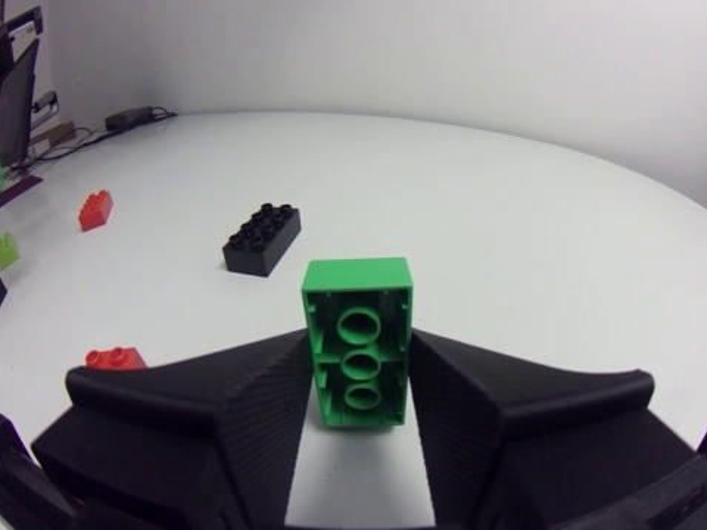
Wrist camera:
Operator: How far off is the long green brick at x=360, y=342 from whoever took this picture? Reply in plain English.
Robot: It's about 3.9 inches away.
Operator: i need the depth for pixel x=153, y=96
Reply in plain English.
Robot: Depth: 38.4 inches.
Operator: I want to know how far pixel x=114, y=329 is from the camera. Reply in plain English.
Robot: Approximately 6.7 inches.
